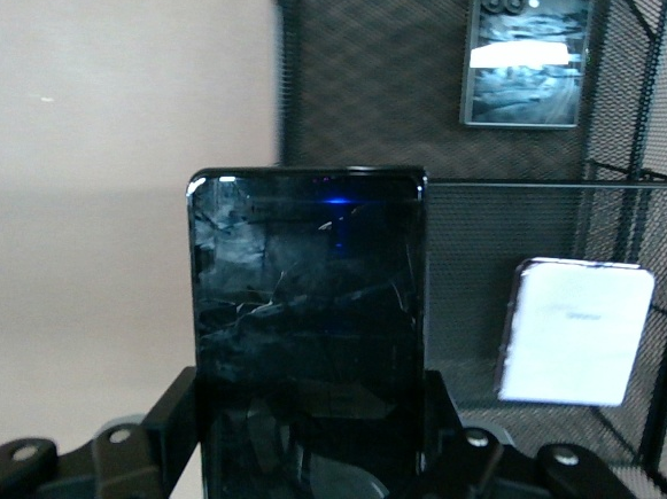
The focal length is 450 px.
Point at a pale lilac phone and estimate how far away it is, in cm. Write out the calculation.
Pixel: (574, 332)
Opposite edges: (504, 326), (639, 340)
Size in pixels = √((639 − 504)² + (340 − 326)²) = 136 px
Real size ≈ 7.5 cm
Depth = focal length × real size ÷ size in pixels = 450 × 7.5 ÷ 136 = 24.8 cm
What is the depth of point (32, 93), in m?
0.330
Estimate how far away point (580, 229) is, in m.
0.375
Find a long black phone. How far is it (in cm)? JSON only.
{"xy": [308, 316], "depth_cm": 13.8}
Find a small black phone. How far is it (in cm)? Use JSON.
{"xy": [526, 54], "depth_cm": 26.7}
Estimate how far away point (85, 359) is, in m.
0.385
